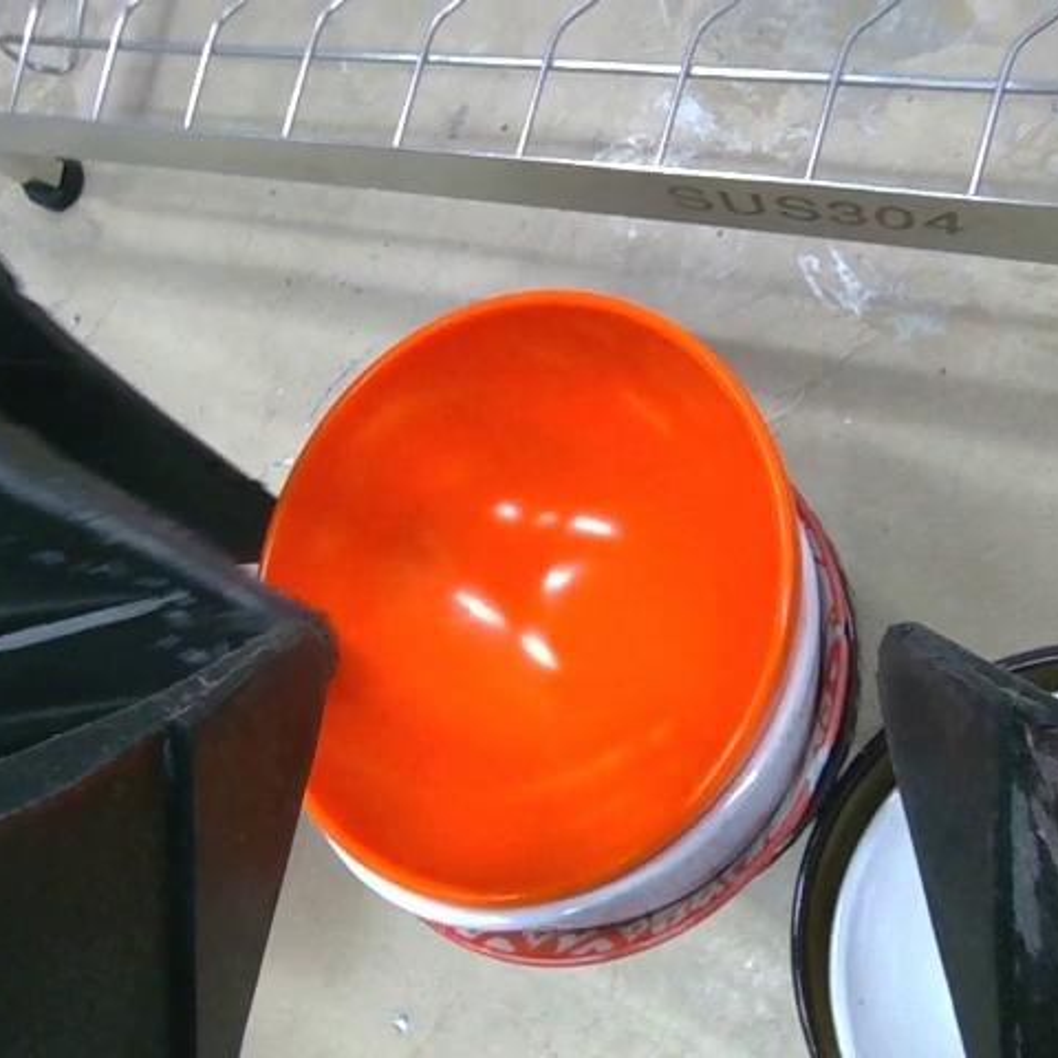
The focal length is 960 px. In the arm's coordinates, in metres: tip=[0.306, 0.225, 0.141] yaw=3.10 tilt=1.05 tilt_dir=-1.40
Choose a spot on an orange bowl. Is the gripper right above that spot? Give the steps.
Orange bowl: at (532, 534)
Going straight down, the gripper lands at: (687, 646)
Gap right in the image ≈ -0.036 m
Gap up in the image ≈ 0.026 m
Image right, in the arm's axes = (cos(yaw), sin(yaw)) = (cos(3.10), sin(3.10)) = (-0.999, 0.042)
Image up, in the arm's axes = (-sin(yaw), cos(yaw)) = (-0.042, -0.999)
Move = gap right · image right + gap up · image up = -0.036 · (-0.999, 0.042) + 0.026 · (-0.042, -0.999) = (0.035, -0.027) m
New position = tip + move = (0.306, 0.225) + (0.035, -0.027) = (0.341, 0.198) m
Distance to move = √(0.035² + (-0.027)²) = 0.044 m
Lined up (within 0.02 m)? 0.044 ≥ 0.02, so no
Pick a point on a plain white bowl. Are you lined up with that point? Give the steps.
Plain white bowl: at (719, 836)
Going straight down, the gripper lands at: (687, 646)
Gap right in the image ≈ 0.013 m
Gap up in the image ≈ -0.031 m
Image right, in the arm's axes = (cos(yaw), sin(yaw)) = (cos(3.10), sin(3.10)) = (-0.999, 0.042)
Image up, in the arm's axes = (-sin(yaw), cos(yaw)) = (-0.042, -0.999)
Move = gap right · image right + gap up · image up = 0.013 · (-0.999, 0.042) + (-0.031) · (-0.042, -0.999) = (-0.012, 0.032) m
New position = tip + move = (0.306, 0.225) + (-0.012, 0.032) = (0.294, 0.257) m
Distance to move = √((-0.012)² + 0.032²) = 0.034 m
Lined up (within 0.02 m)? 0.034 ≥ 0.02, so no
